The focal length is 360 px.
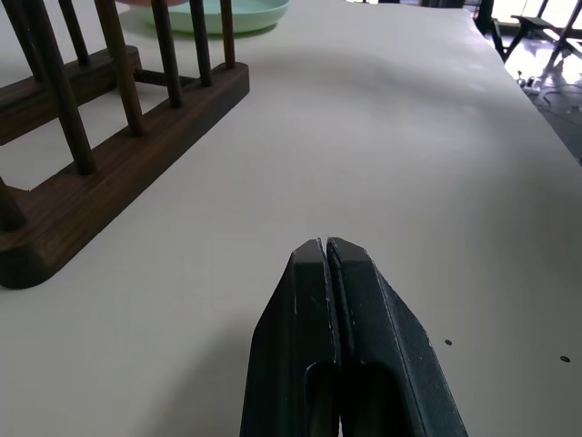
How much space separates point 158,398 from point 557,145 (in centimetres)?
27.5

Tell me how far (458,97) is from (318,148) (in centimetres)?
15.0

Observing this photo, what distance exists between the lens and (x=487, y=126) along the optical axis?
0.835 ft

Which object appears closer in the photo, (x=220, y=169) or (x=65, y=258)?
(x=65, y=258)

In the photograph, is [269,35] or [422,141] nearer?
[422,141]

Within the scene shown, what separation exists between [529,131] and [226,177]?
0.215 m

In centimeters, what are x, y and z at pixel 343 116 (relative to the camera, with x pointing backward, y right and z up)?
(-25.5, 3.7, 7.3)

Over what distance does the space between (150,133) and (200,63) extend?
0.230 feet

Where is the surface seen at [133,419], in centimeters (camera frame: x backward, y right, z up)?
(-10.0, -4.4, -5.6)

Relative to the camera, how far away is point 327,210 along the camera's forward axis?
174 millimetres

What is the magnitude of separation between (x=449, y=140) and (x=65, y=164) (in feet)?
0.774

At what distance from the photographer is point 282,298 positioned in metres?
0.073

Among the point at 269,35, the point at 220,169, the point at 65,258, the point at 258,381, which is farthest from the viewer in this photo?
the point at 269,35

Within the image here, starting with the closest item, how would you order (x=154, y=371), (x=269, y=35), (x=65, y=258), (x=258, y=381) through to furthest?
(x=258, y=381), (x=154, y=371), (x=65, y=258), (x=269, y=35)

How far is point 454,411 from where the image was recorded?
56 mm

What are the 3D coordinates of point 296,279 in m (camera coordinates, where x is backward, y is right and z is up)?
(-0.074, 0.001, -0.012)

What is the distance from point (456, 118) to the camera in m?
0.260

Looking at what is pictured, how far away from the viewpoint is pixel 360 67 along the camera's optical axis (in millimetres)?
334

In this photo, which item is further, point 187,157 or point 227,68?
point 227,68

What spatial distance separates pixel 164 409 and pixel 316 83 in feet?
0.877

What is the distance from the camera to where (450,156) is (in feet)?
0.723

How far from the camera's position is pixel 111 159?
0.569 feet

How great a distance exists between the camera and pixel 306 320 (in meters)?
0.064
